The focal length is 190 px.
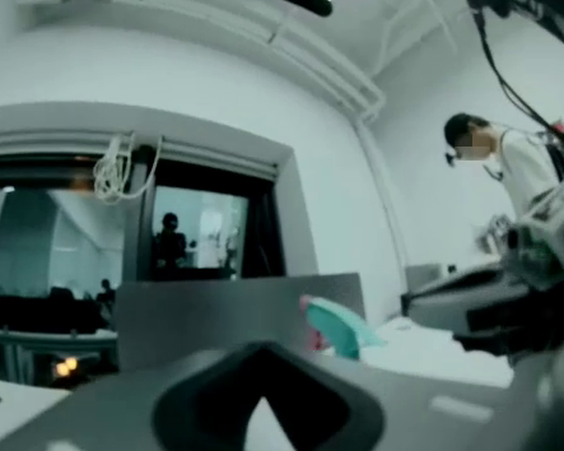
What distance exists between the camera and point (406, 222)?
1.673 metres

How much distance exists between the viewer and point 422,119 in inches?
66.29

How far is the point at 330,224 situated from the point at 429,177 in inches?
54.21

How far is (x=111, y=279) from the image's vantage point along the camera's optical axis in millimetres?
616

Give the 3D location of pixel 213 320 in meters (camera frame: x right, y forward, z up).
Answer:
(-0.160, 0.398, -0.223)

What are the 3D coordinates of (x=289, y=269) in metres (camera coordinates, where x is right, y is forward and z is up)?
(0.045, 1.040, -0.242)

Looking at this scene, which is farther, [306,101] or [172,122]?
[306,101]

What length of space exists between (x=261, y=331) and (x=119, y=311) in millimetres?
347

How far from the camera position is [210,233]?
44.12 inches

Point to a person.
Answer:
(527,175)

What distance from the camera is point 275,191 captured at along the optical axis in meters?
1.217

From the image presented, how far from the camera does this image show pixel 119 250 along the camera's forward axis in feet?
2.226

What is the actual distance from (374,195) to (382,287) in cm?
81.2

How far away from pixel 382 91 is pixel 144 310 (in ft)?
9.725

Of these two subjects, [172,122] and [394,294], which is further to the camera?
[394,294]

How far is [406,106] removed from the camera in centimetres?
180.8

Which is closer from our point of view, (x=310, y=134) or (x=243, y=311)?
(x=243, y=311)

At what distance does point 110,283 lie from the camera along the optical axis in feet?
1.993
